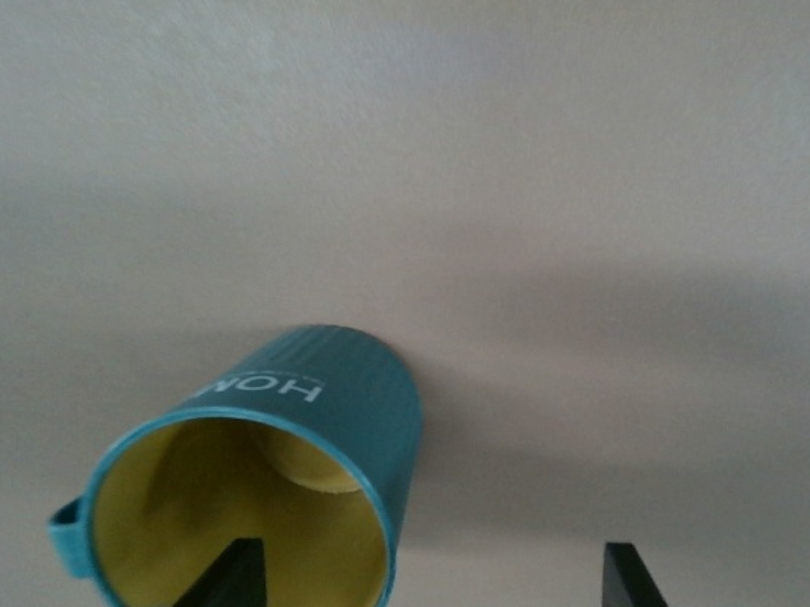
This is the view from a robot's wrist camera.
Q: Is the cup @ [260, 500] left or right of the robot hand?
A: Left.
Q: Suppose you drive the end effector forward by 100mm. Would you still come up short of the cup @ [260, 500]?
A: No.
